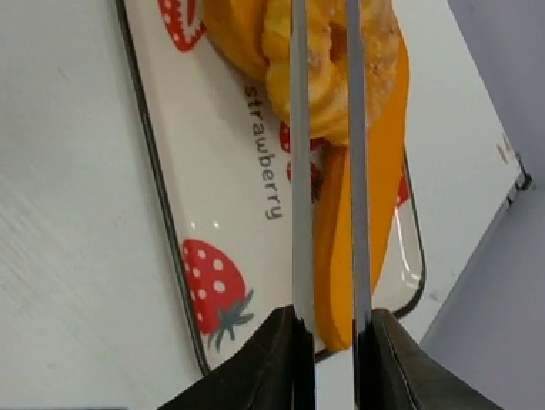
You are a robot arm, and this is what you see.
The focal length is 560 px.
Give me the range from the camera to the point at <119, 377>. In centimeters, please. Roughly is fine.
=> 38 cm.
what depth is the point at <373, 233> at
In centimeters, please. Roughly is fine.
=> 46 cm.
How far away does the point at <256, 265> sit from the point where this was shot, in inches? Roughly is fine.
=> 18 in.
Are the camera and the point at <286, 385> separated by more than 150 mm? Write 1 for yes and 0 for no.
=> 0
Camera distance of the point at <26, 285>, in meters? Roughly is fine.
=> 0.35 m.
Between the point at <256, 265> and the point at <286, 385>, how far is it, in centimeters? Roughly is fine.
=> 36 cm.
